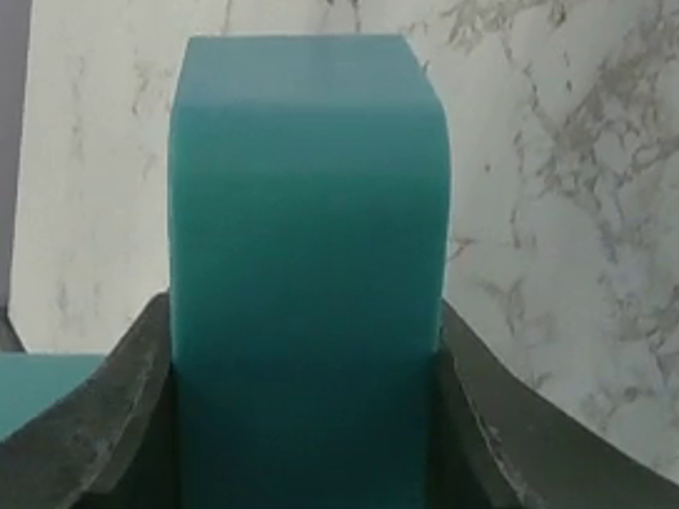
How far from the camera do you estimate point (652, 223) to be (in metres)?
0.194

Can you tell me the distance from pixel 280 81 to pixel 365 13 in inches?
6.25

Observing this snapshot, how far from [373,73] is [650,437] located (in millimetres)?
114

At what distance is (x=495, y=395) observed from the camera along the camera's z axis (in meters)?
0.102

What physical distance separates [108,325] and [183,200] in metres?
0.363

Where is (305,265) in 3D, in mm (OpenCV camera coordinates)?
(-4, 1, 110)

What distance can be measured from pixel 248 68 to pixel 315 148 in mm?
23

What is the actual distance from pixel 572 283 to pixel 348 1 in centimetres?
11.1

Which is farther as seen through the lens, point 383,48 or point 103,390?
point 383,48

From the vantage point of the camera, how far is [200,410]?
117 millimetres

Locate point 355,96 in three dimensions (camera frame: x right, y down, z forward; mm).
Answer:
(2, -18, 112)

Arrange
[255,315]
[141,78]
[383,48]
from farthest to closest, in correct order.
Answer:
[141,78] → [383,48] → [255,315]

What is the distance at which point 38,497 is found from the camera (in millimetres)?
76

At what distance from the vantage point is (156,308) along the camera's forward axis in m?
0.134

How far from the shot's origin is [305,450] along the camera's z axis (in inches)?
4.74

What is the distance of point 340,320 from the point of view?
11.3cm

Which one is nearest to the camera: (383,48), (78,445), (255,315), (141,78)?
(78,445)

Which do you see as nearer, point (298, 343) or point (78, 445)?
point (78, 445)

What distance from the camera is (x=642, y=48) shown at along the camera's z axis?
0.192 metres

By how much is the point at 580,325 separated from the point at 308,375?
0.366 ft

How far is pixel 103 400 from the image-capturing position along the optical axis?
10.1 centimetres

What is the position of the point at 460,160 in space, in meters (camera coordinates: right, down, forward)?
(0.030, -0.023, 0.240)

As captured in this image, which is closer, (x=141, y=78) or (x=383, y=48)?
(x=383, y=48)
